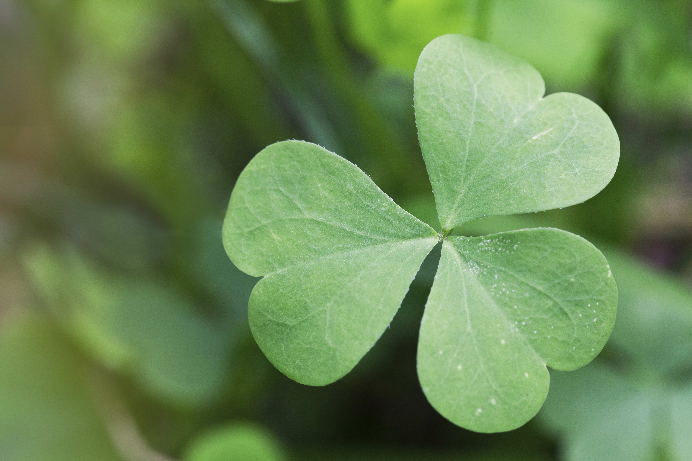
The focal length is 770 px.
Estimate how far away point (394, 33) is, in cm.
7.8
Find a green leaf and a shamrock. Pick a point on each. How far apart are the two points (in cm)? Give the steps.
Green leaf: pixel (319, 257), depth ≈ 5.5 cm
Shamrock: pixel (475, 278), depth ≈ 5.5 cm
Difference across the image ≈ 1.1 cm
Depth difference = 5.5 - 5.5 = 0.0 cm
Distance = sqrt(difference across the image^2 + depth difference^2) = sqrt(1.1^2 + 0.0^2) = 1.1 cm
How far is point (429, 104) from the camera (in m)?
0.055
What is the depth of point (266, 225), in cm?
5.5
